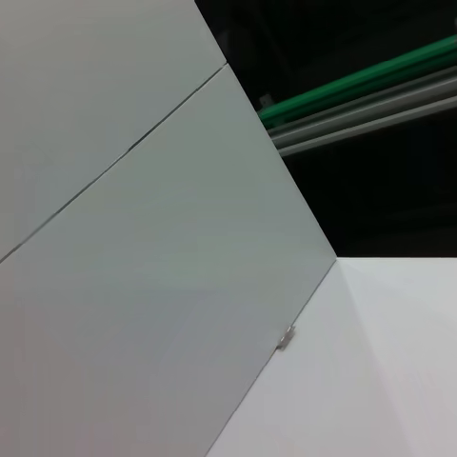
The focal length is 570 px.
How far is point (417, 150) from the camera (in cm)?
253.3
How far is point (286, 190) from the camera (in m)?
0.95
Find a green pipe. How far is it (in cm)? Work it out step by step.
Location: (368, 80)
Edges: (379, 64), (387, 86)
Size in the image = √((387 − 379)² + (86 − 64)²) = 23 px
Actual size ≈ 9.1 cm
Depth = focal length × actual size / size in the image = 570 × 9.1 / 23 = 225.5 cm
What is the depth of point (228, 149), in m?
0.87
